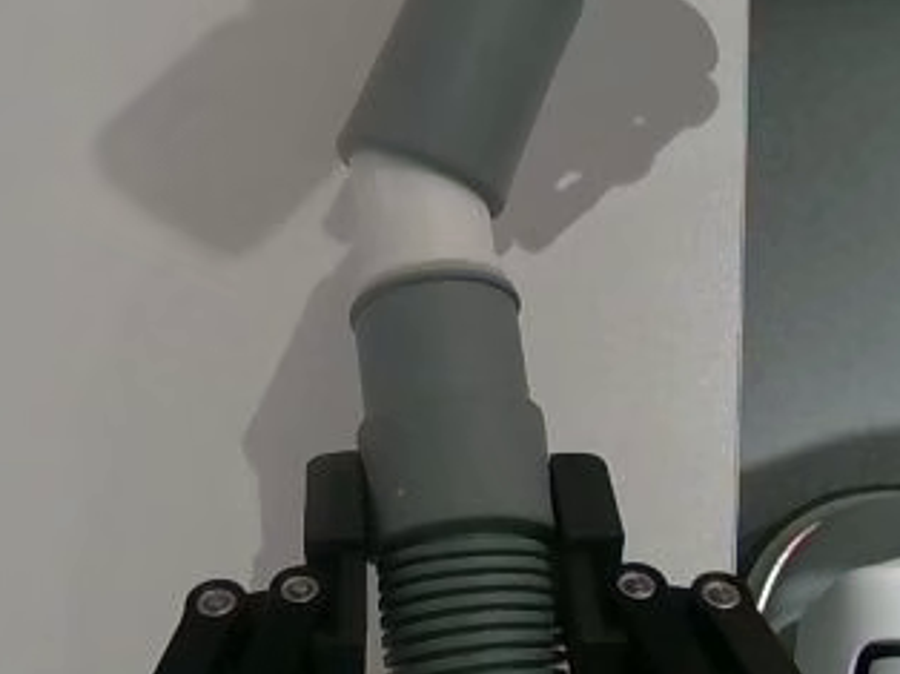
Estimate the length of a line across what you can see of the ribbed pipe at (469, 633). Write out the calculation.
True size ≈ 2.2 cm
Edges: (386, 641), (554, 625)
Apparent size = √((554 - 386)² + (641 - 625)²) = 169 px
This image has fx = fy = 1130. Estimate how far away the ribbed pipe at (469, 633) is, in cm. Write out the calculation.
Depth = focal length × true size / apparent size = 1130 × 2.2 / 169 = 14.7 cm
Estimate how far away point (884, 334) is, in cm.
103.9
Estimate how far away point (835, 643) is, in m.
0.505
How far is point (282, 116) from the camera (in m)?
0.280
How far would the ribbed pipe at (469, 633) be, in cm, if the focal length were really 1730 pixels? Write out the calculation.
Depth = focal length × true size / apparent size = 1730 × 2.2 / 169 = 22.5 cm
